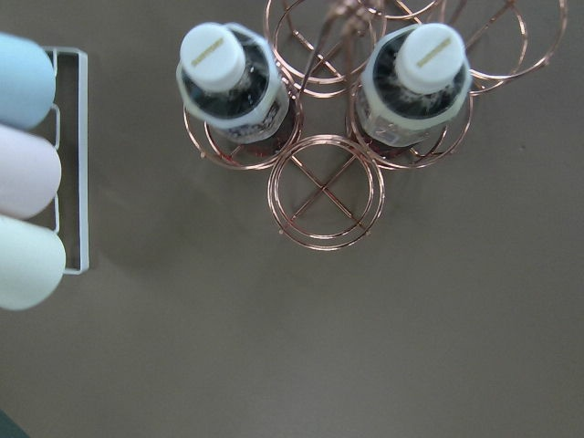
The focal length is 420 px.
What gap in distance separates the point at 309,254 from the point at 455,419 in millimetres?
244

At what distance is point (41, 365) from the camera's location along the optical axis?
494mm

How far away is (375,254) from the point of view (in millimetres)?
449

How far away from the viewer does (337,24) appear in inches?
16.43

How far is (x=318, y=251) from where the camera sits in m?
0.453

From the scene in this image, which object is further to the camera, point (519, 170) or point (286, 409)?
point (286, 409)

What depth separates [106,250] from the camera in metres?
0.469

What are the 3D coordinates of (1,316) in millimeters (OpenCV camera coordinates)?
(-335, 109, 486)

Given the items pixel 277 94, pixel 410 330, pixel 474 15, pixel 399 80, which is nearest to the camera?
pixel 399 80

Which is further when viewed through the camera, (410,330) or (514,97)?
(410,330)

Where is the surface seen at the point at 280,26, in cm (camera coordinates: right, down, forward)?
(-1.2, -19.3, 41.9)

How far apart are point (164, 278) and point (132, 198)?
9.4 cm

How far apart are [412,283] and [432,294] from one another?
0.023m

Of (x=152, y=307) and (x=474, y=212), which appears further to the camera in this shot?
(x=152, y=307)

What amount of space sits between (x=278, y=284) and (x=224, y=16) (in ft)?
0.921

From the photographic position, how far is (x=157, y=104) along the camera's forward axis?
44.2 cm

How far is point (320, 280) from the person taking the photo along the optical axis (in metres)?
0.458

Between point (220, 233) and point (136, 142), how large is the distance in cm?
13.0

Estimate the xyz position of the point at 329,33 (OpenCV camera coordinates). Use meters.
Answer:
(0.037, -0.186, 0.419)

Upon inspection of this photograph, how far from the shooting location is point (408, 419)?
18.64 inches

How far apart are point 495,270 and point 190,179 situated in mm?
334

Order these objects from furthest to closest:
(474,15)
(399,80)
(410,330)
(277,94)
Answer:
(410,330), (474,15), (277,94), (399,80)

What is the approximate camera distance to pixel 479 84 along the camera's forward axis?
41.6cm
